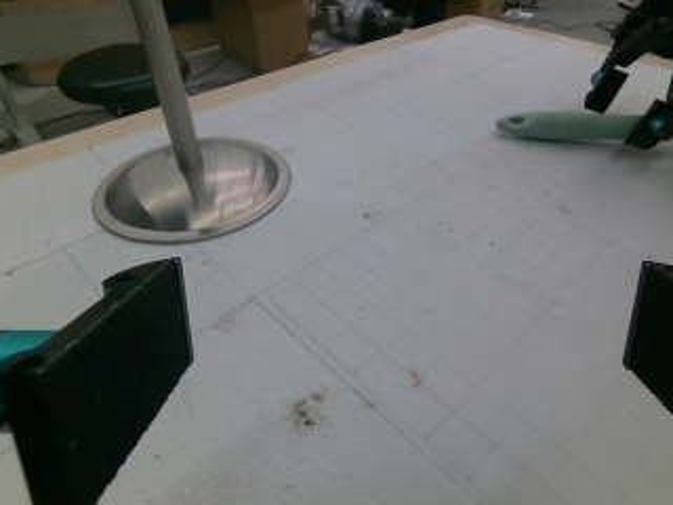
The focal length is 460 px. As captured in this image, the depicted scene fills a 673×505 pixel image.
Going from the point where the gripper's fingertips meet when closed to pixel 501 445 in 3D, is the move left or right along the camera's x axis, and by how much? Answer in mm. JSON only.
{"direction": "right", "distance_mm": 55}

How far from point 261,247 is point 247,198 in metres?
0.054

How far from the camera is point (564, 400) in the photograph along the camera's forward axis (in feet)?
0.684

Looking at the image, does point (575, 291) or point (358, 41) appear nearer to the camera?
point (575, 291)

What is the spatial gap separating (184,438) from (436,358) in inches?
4.86

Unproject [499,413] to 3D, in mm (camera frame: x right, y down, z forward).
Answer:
(75, 74, 205)

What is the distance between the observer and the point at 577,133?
39.2 cm

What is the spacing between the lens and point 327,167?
38.0cm

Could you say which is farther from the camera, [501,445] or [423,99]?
[423,99]

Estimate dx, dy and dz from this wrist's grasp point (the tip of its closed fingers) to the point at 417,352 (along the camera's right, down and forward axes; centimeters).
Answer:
(2.5, 4.5, 12.1)

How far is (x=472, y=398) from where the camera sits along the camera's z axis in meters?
0.211

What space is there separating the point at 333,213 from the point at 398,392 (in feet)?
0.499

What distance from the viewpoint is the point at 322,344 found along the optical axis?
240mm

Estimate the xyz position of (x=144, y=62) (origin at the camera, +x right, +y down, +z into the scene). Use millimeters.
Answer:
(-487, -484, 1175)

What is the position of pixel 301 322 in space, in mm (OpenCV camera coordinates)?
(-19, 39, 251)

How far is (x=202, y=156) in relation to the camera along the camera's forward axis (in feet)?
1.245

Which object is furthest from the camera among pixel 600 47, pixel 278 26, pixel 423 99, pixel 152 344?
pixel 278 26

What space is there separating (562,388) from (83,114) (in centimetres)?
218.7

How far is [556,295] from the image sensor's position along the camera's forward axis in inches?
10.27

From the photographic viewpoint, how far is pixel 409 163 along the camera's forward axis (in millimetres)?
383

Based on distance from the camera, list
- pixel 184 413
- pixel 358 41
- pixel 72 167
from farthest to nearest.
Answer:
pixel 358 41 > pixel 72 167 > pixel 184 413

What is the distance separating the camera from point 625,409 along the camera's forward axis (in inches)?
8.02

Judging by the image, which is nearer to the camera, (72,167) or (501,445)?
(501,445)

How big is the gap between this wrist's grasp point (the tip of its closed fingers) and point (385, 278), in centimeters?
16.5

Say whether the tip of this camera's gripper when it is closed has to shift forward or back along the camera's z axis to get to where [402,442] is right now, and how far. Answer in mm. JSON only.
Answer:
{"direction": "forward", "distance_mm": 85}

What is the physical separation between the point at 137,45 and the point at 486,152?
3.943 feet

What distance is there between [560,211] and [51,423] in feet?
1.108
